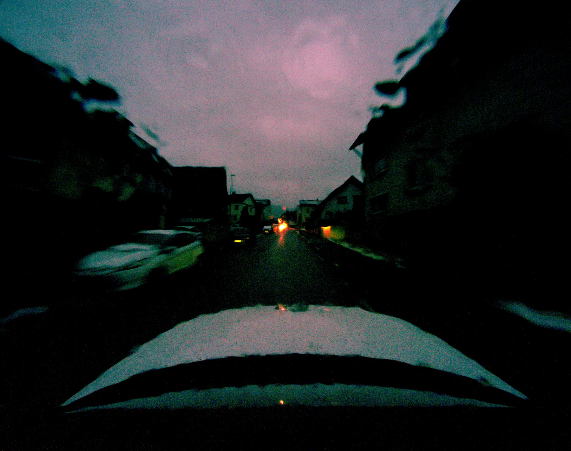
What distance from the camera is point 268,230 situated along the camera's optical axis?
3922cm

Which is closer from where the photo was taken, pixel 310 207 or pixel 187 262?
pixel 187 262

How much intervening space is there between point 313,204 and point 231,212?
28.7m

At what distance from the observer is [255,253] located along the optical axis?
11.7 metres

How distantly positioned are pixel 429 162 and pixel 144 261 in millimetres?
10554

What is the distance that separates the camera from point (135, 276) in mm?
4694

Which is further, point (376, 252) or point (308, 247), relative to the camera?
point (308, 247)

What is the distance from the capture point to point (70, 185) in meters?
11.8

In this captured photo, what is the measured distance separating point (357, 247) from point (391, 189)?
12.3 ft

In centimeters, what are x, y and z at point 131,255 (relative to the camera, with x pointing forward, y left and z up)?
(486, 360, -72)

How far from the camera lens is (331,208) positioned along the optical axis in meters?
37.6

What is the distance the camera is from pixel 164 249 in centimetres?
563

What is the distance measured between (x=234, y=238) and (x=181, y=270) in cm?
945

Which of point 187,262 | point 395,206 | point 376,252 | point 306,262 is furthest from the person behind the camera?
point 395,206

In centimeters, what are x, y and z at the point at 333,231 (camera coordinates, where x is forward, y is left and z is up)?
(2056, -423, -64)

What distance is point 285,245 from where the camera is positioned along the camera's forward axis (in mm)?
15868

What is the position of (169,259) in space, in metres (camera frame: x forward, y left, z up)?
(5.74, 3.23, -0.95)

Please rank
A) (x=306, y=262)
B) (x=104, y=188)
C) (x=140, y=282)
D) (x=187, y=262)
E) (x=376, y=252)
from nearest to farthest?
1. (x=140, y=282)
2. (x=187, y=262)
3. (x=306, y=262)
4. (x=376, y=252)
5. (x=104, y=188)

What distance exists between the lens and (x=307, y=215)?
226 feet

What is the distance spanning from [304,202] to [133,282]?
65.6m

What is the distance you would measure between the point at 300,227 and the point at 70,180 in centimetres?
6020

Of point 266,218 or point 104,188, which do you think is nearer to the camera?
point 104,188

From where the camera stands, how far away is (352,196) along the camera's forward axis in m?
39.5
